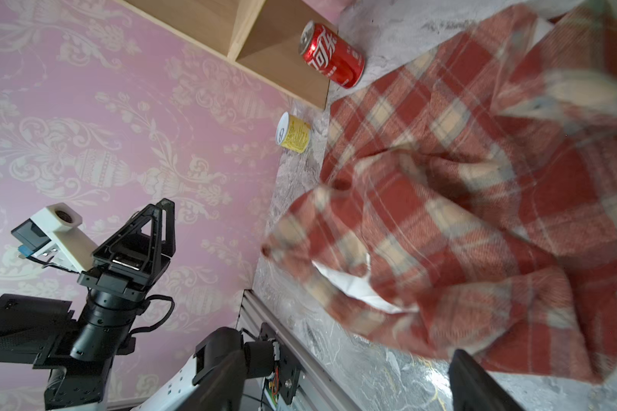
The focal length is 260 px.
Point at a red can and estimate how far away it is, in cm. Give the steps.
Pixel: (339, 61)
Endpoints: (302, 35), (361, 75)
Size in pixels = sqrt((361 - 302)^2 + (75 - 35)^2) = 71 px
Actual size ≈ 12.1 cm
Distance from the camera = focal length * actual size / size in pixels = 260 * 12.1 / 71 = 44.3 cm
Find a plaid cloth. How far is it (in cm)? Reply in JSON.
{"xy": [528, 222], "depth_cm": 22.2}
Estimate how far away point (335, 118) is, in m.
0.542
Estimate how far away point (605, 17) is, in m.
0.200
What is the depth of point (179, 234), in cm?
69.5
